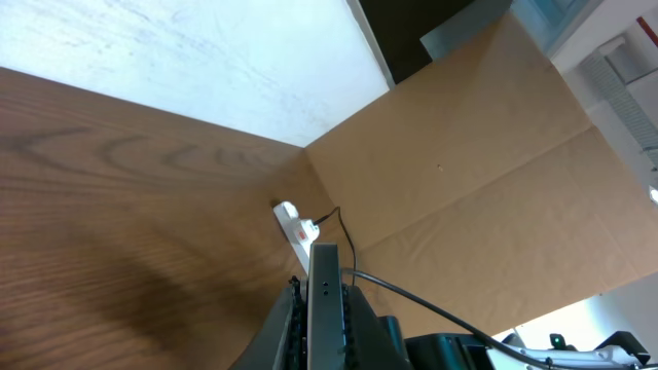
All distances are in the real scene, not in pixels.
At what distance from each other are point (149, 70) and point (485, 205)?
93.7 centimetres

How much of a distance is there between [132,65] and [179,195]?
7.59 inches

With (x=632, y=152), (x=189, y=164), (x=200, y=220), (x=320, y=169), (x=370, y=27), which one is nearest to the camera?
(x=200, y=220)

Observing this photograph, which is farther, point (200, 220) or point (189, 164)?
point (189, 164)

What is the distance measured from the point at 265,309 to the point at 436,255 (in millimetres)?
680

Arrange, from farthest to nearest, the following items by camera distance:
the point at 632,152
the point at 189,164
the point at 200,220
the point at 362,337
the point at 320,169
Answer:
the point at 632,152 > the point at 320,169 > the point at 189,164 > the point at 200,220 > the point at 362,337

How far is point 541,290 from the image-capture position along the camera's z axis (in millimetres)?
954

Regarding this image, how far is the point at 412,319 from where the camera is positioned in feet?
3.417

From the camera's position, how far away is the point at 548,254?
37.52 inches

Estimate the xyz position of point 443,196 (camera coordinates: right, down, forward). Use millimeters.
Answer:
(356, 35, 1061)

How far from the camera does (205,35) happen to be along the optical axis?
473 millimetres

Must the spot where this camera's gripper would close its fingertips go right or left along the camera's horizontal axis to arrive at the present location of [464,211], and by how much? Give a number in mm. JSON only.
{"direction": "right", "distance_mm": 413}

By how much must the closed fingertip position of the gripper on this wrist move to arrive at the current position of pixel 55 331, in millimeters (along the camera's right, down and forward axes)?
(-233, 90, 185)

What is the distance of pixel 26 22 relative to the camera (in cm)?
33.0

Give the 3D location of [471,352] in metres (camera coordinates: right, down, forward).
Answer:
(0.132, 0.157, 0.314)

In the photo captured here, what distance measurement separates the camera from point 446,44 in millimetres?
1049

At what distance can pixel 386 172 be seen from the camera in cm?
112.3

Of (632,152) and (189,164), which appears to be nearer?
(189,164)

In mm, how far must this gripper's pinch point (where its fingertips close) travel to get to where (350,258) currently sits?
990

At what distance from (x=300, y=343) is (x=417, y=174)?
105.2 cm

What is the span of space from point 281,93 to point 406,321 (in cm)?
78.3

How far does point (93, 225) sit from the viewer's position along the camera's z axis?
0.358m

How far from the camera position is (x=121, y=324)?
33.1cm

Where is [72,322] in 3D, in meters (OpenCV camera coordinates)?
(-0.231, 0.122, 0.295)

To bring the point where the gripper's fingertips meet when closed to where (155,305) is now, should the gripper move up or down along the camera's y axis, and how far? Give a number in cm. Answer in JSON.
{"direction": "down", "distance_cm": 10.2}

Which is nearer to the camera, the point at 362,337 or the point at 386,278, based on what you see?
the point at 362,337

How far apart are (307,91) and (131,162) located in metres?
0.462
